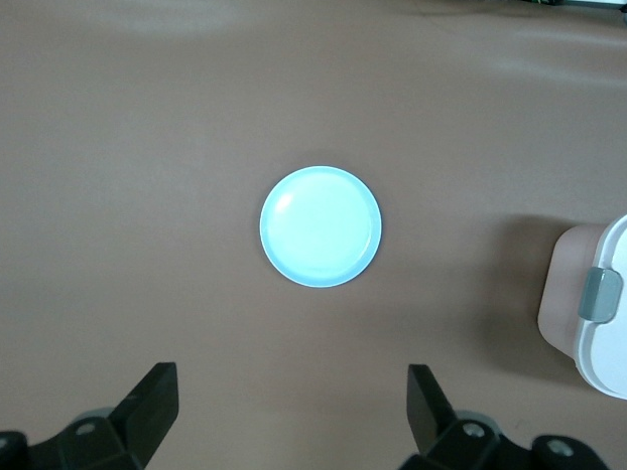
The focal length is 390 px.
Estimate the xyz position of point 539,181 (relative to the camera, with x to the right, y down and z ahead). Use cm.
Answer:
(35.7, -8.4, 60.9)

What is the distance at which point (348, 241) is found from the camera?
609 millimetres

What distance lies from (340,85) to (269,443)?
1.921ft

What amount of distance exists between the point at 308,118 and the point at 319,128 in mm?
22

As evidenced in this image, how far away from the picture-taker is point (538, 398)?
2.043ft

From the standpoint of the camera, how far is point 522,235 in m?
0.61

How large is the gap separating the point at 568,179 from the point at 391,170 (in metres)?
0.28

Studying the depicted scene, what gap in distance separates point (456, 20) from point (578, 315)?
0.46 meters

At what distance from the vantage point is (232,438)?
0.63m

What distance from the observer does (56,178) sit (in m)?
0.62

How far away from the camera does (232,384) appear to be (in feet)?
2.06

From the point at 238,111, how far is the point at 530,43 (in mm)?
466

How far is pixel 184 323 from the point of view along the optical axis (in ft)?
2.05

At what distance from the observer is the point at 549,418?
0.62 metres

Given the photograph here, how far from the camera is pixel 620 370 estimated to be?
18.25 inches

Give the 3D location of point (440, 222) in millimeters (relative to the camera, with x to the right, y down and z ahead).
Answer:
(200, -19, 614)

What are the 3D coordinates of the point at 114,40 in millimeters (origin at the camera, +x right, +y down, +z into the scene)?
(-310, -303, 610)

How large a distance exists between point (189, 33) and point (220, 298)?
1.370 ft
